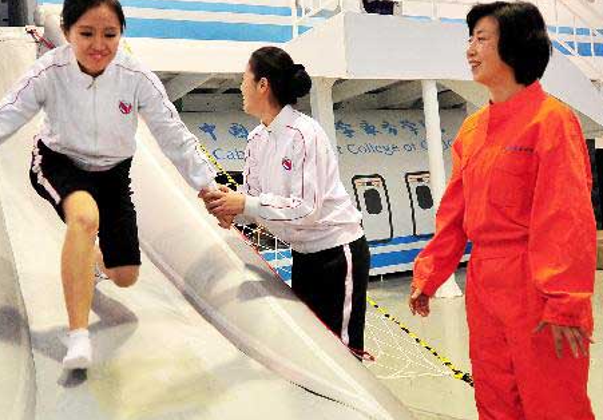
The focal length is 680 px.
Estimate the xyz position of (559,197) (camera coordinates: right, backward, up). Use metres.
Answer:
(0.65, -1.78, 0.03)

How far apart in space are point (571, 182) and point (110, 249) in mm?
1434

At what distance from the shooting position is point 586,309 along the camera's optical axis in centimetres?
172

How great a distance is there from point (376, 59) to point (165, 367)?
5083mm

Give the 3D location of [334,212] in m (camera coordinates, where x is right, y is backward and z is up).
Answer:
(0.12, -2.44, -0.01)

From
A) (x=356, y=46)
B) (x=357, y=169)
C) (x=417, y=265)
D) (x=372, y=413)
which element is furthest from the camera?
(x=357, y=169)

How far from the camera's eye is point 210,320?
247 cm

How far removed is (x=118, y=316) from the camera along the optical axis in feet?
7.66

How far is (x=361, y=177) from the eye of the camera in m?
9.25

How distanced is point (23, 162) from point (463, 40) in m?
5.29

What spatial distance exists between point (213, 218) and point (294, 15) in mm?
4986

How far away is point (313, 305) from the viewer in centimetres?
251

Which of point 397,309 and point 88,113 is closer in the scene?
point 88,113

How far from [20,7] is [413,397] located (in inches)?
217

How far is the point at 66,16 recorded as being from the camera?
6.73 feet

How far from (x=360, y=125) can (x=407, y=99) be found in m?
0.73

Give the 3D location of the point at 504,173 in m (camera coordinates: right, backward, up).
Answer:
(0.55, -1.89, 0.10)

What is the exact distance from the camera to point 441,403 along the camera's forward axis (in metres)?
3.45

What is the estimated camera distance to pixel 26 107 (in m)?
2.05

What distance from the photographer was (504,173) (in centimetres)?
189

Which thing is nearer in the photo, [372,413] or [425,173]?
[372,413]

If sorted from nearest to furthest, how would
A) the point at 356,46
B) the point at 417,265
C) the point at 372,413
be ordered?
the point at 372,413 < the point at 417,265 < the point at 356,46
